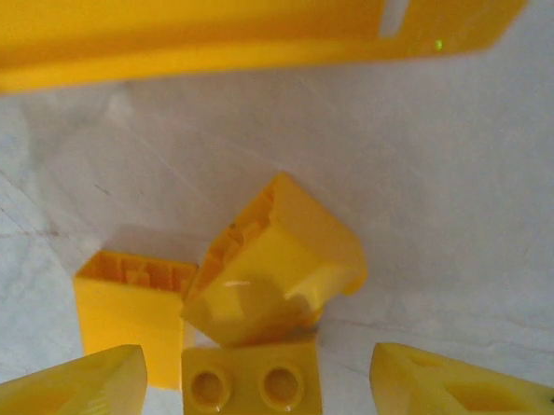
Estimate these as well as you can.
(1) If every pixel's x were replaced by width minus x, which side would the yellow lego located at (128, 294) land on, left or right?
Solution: right
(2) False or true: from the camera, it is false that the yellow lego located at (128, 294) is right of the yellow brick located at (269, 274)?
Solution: true
